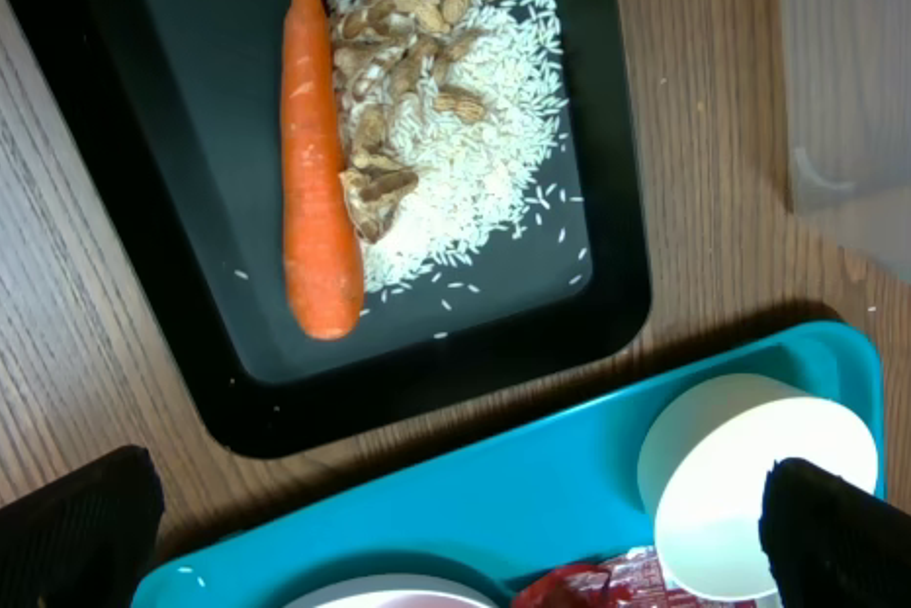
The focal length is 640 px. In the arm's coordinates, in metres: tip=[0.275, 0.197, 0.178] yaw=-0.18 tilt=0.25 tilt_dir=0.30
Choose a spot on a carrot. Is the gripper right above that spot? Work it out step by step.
Carrot: pixel (319, 237)
Spot straight below the gripper: (370, 208)
Offset right in the picture ≈ -0.020 m
Offset up in the picture ≈ -0.010 m
Picture right, in the arm's axes = (cos(yaw), sin(yaw)) = (cos(-0.18), sin(-0.18)) = (0.984, -0.179)
Picture up, in the arm's axes = (-sin(yaw), cos(yaw)) = (0.179, 0.984)
Move = offset right * picture right + offset up * picture up = -0.020 * (0.984, -0.179) + (-0.010) * (0.179, 0.984) = (-0.021, -0.006) m
Target = tip + move = (0.275, 0.197) + (-0.021, -0.006) = (0.254, 0.191) m
Length of the move = sqrt((-0.021)^2 + (-0.006)^2) = 0.022 m
Lined up (within 0.02 m)? 0.022 >= 0.02, so no
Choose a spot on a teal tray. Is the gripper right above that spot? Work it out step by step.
Teal tray: pixel (520, 507)
Spot straight below the gripper: (370, 208)
Offset right in the picture ≈ 0.075 m
Offset up in the picture ≈ -0.177 m
Picture right, in the arm's axes = (cos(yaw), sin(yaw)) = (cos(-0.18), sin(-0.18)) = (0.984, -0.179)
Picture up, in the arm's axes = (-sin(yaw), cos(yaw)) = (0.179, 0.984)
Move = offset right * picture right + offset up * picture up = 0.075 * (0.984, -0.179) + (-0.177) * (0.179, 0.984) = (0.042, -0.188) m
Target = tip + move = (0.275, 0.197) + (0.042, -0.188) = (0.317, 0.009) m
Length of the move = sqrt(0.042^2 + (-0.188)^2) = 0.193 m
Lined up (within 0.02 m)? 0.193 >= 0.02, so no
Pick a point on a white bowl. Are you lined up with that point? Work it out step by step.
White bowl: pixel (745, 423)
Spot straight below the gripper: (370, 208)
Offset right in the picture ≈ 0.167 m
Offset up in the picture ≈ -0.106 m
Picture right, in the arm's axes = (cos(yaw), sin(yaw)) = (cos(-0.18), sin(-0.18)) = (0.984, -0.179)
Picture up, in the arm's axes = (-sin(yaw), cos(yaw)) = (0.179, 0.984)
Move = offset right * picture right + offset up * picture up = 0.167 * (0.984, -0.179) + (-0.106) * (0.179, 0.984) = (0.145, -0.134) m
Target = tip + move = (0.275, 0.197) + (0.145, -0.134) = (0.420, 0.063) m
Length of the move = sqrt(0.145^2 + (-0.134)^2) = 0.197 m
Lined up (within 0.02 m)? 0.197 >= 0.02, so no
